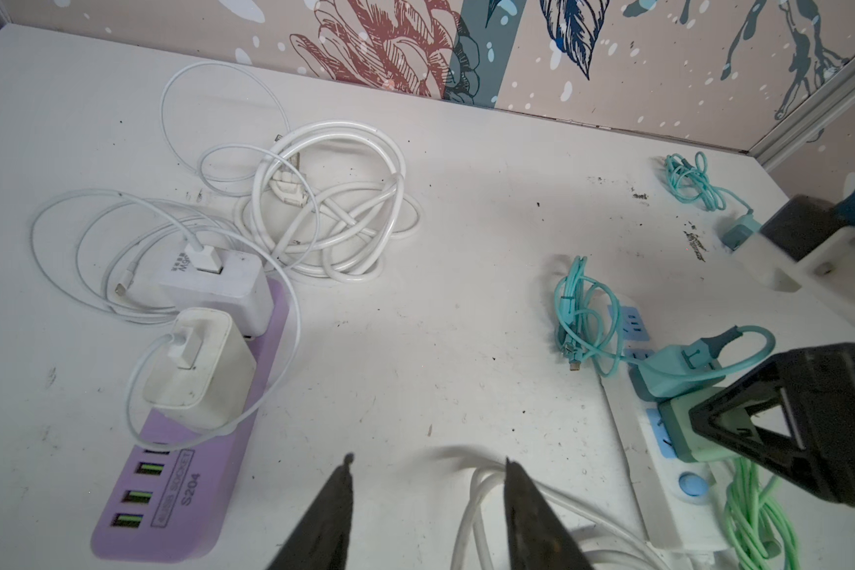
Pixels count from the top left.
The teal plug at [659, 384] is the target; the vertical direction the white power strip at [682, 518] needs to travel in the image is up.
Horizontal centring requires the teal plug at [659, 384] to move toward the left.
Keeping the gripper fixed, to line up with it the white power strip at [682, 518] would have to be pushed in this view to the left.
